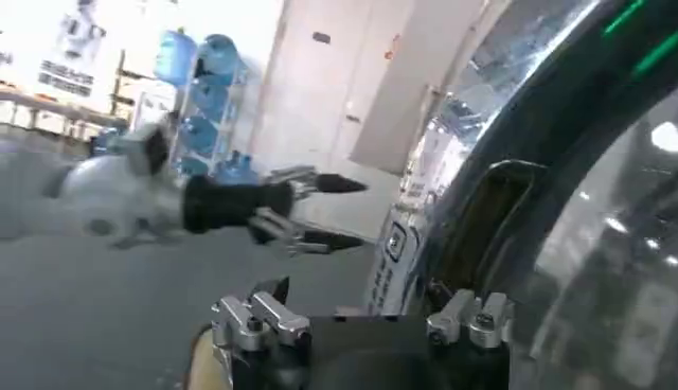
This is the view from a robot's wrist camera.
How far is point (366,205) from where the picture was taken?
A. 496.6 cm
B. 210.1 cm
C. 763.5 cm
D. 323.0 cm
D
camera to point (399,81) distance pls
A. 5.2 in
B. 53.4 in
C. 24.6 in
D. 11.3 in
B
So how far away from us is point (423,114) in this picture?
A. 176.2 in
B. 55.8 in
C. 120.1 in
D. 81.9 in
B
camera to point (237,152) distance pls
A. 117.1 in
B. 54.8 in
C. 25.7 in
A
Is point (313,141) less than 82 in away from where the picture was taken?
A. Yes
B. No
B
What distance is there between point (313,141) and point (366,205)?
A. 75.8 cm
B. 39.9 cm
A
